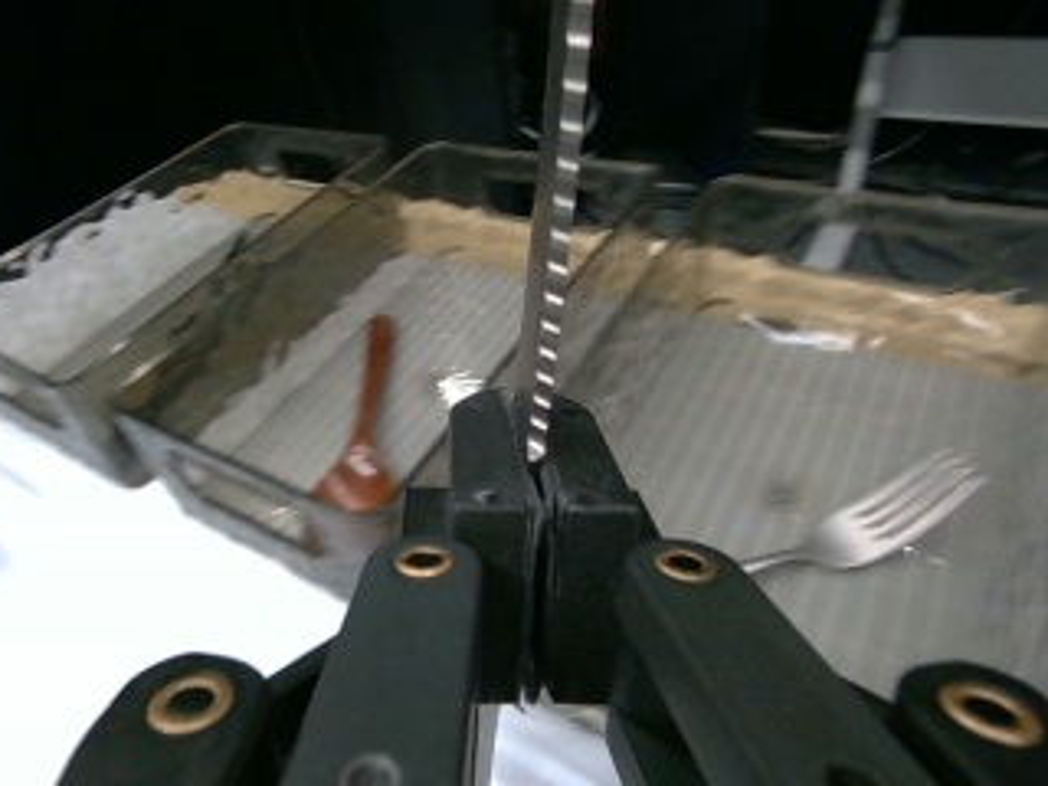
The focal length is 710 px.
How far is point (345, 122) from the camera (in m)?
1.51
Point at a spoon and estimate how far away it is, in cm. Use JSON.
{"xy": [358, 486], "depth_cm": 32.5}
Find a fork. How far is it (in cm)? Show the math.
Position in the image: (889, 519)
Edges: (854, 506), (883, 558)
Size in pixels = √((883 − 854)² + (558 − 506)²) = 60 px
Physical size ≈ 2.3 cm
Depth = focal length × physical size / size in pixels = 710 × 2.3 / 60 = 27.2 cm
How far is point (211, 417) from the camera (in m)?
0.36
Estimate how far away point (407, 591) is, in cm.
6.5
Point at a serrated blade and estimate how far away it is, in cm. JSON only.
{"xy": [561, 90], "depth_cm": 7.8}
